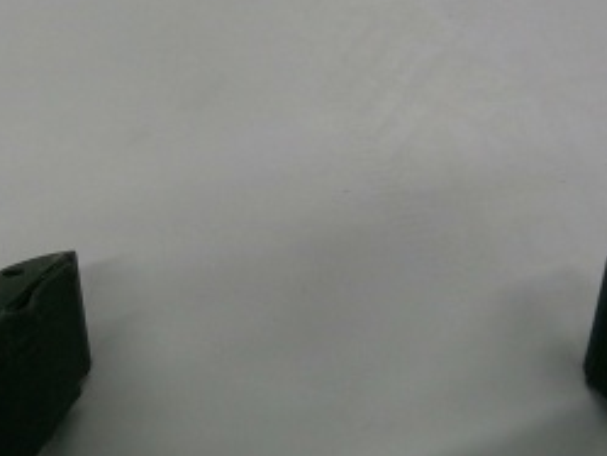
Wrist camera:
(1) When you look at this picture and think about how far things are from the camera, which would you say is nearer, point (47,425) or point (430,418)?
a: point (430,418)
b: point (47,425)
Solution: b
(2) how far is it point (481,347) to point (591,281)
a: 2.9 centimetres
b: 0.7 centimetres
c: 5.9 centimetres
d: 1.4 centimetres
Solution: a
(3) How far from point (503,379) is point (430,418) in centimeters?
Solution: 1.7 centimetres
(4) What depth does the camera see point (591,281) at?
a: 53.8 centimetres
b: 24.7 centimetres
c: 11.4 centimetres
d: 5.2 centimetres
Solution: c
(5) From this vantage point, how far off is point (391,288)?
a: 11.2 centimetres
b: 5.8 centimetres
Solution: a
